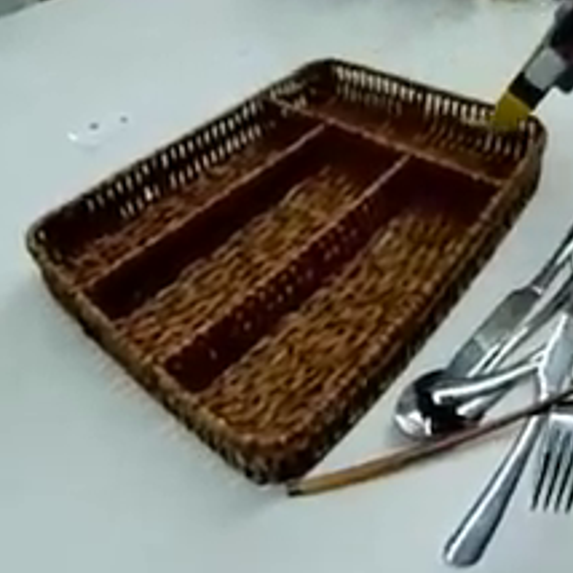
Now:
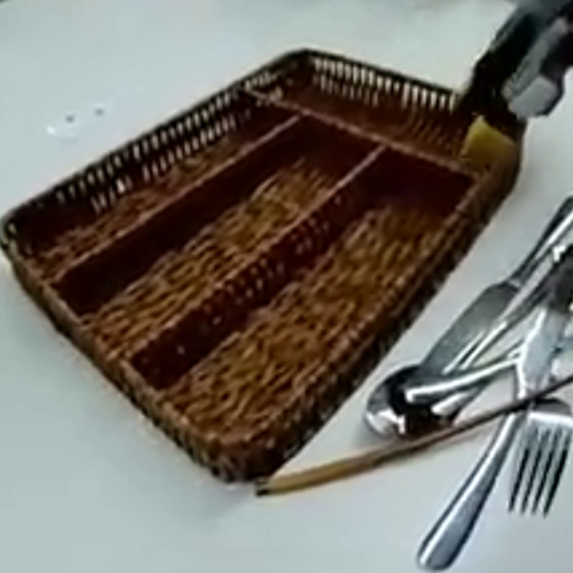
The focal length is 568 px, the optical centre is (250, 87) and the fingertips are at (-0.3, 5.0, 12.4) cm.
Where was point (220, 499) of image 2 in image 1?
[252, 499]
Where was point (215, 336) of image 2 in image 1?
[246, 340]
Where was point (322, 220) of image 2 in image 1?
[350, 227]
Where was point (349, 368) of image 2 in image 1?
[378, 371]
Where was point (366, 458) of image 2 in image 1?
[395, 458]
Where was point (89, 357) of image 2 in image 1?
[121, 362]
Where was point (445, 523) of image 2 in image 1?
[471, 521]
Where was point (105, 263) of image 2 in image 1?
[136, 270]
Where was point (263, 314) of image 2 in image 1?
[293, 319]
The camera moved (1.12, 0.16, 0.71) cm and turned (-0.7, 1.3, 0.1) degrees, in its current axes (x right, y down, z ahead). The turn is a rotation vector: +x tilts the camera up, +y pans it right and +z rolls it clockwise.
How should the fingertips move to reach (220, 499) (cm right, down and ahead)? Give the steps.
Same point in image 1: (252, 499)
Lens distortion: too large to triangulate
Depth ≈ 23.2 cm
Right of the camera ≈ -1.5 cm
Down from the camera ≈ 20.9 cm
From the fingertips = (right, down, depth) - fingertips = (-1.5, 20.9, 23.2) - (-0.3, 5.0, 12.4) = (-1.2, 15.9, 10.8) cm
Is that point where the fingertips would close? no
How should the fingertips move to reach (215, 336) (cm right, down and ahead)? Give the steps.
Same point in image 1: (246, 340)
Lens distortion: too large to triangulate
Depth ≈ 31.9 cm
Right of the camera ≈ -2.1 cm
Down from the camera ≈ 15.0 cm
From the fingertips = (right, down, depth) - fingertips = (-2.1, 15.0, 31.9) - (-0.3, 5.0, 12.4) = (-1.8, 10.0, 19.5) cm
Is that point where the fingertips would close? no
